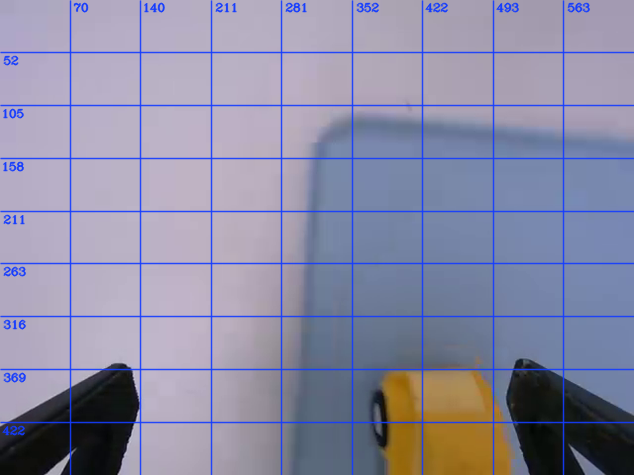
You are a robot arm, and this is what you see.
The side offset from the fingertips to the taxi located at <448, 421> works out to 6 centimeters to the right.
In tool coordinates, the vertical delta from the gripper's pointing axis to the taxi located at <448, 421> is 7 centimeters down.
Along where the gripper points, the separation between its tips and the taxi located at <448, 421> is 5 centimeters.
